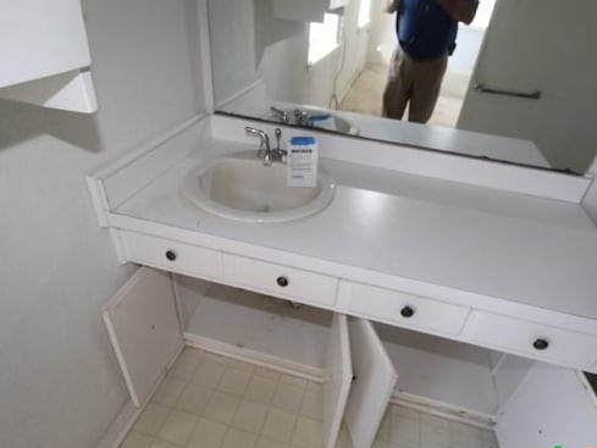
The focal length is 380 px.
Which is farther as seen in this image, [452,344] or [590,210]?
[452,344]

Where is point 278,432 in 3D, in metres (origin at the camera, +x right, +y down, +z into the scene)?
(-0.07, 0.72, 1.30)

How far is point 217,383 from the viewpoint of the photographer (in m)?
1.45

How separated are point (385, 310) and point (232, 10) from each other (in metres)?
1.14

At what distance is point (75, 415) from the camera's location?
105cm

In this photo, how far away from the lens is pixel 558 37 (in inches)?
41.4

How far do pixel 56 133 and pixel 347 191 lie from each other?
764mm

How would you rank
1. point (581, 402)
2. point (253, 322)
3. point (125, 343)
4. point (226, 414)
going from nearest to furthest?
point (581, 402), point (125, 343), point (226, 414), point (253, 322)

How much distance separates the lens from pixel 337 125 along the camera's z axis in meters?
1.40

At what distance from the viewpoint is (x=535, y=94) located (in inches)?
44.8

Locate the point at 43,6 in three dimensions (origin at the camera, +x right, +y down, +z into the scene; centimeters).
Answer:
(-31, -27, 48)

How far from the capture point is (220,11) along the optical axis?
1.34 meters

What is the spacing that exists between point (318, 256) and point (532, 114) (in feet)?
2.71

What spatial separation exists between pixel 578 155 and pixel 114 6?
134 centimetres

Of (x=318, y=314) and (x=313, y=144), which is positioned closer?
(x=313, y=144)

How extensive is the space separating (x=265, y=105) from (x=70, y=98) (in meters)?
0.92

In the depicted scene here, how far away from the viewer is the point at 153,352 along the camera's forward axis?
4.34 ft

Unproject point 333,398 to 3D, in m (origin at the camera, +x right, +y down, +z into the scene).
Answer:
(0.11, 0.52, 1.12)

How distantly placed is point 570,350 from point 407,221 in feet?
1.61

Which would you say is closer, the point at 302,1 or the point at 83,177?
the point at 83,177

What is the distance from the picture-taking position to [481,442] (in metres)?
1.32

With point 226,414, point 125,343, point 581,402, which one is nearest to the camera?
point 581,402

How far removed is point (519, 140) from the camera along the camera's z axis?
1214 mm
